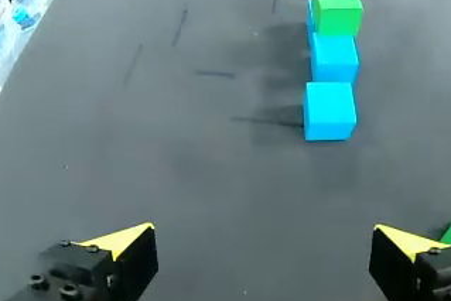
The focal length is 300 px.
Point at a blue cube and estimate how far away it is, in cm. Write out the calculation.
Location: (328, 101)
Edges: (304, 111), (355, 111)
Size in the image = 355 - 304 = 51 px
True size ~ 3.3 cm
Distance = focal length * true size / size in the image = 300 * 3.3 / 51 = 19.4 cm
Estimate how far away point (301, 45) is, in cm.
24.2
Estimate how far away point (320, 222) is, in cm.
18.2
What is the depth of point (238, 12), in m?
0.263
